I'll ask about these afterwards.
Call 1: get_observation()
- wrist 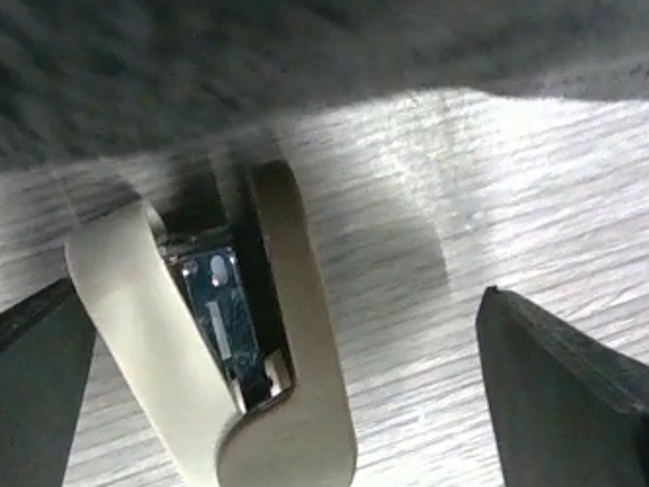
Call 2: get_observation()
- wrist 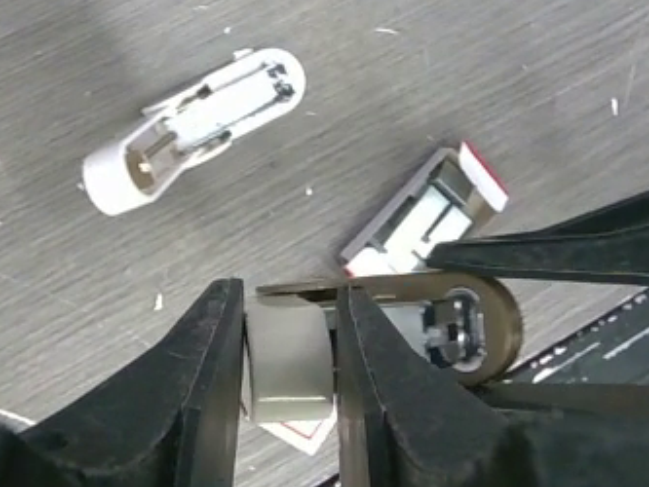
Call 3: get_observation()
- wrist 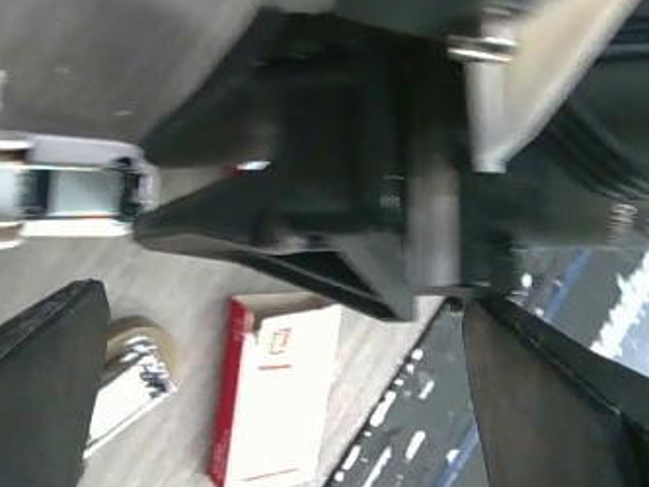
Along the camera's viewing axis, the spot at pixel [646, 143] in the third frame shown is 12.6 centimetres out.
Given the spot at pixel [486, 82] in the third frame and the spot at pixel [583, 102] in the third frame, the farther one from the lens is the spot at pixel [583, 102] in the third frame.
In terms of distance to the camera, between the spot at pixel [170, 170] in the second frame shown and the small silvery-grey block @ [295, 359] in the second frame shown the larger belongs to the spot at pixel [170, 170] in the second frame shown.
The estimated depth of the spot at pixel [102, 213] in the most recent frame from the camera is 20.3 centimetres.
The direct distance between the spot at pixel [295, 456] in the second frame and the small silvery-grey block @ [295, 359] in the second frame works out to 23.4 centimetres.
